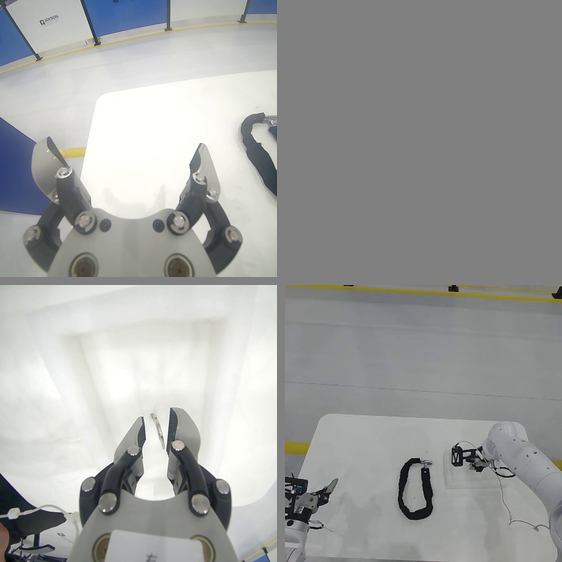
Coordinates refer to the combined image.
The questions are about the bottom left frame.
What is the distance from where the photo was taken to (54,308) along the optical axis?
0.360 ft

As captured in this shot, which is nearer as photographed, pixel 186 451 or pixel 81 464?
pixel 186 451

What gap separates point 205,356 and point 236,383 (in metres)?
0.04

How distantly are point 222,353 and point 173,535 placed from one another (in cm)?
14.7

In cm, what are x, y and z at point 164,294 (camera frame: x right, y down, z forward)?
(2.2, -11.3, 9.7)

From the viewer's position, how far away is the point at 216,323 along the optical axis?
104mm

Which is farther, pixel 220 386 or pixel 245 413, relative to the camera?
pixel 245 413

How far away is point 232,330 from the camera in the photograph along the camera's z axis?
98mm

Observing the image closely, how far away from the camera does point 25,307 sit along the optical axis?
0.11 metres

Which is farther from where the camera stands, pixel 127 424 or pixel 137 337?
pixel 127 424

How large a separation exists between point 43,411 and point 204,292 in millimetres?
221

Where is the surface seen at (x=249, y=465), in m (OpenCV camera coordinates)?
(0.208, 0.080, 0.214)

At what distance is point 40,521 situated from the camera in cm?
53.5

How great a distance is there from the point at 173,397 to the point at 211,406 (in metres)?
0.05

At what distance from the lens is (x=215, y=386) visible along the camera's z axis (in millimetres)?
133

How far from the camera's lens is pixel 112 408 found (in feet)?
0.53

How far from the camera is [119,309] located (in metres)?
0.10

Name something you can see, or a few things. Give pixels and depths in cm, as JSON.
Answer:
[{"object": "small metal key", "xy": [160, 432], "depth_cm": 16.9}]
